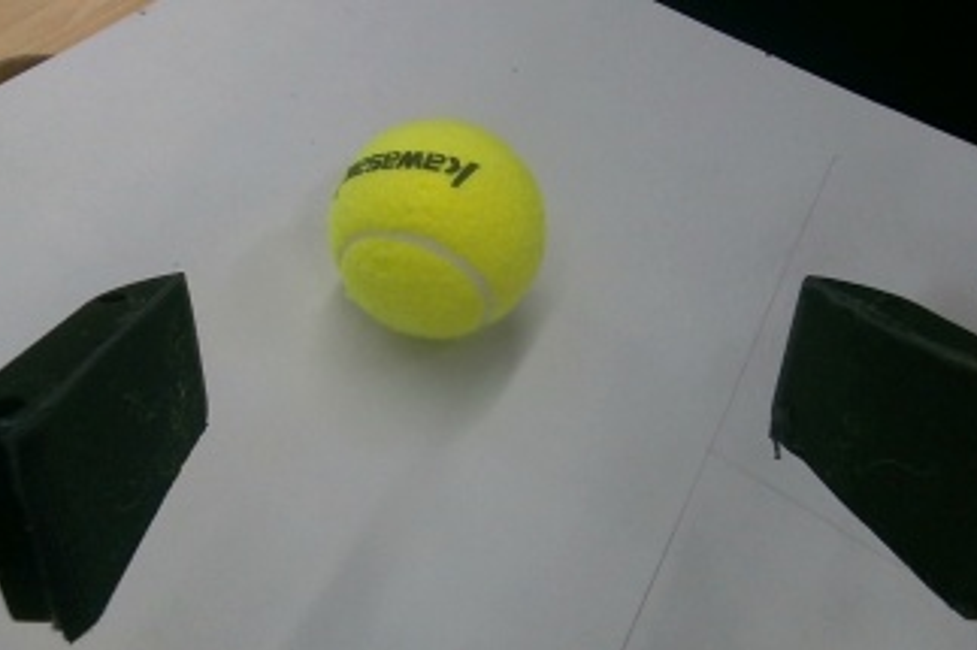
I'm curious how wide the fuzzy yellow-green tennis ball is.
61 millimetres.
Tell me how far into the scene the fuzzy yellow-green tennis ball sits, measured from the camera.
173 millimetres.
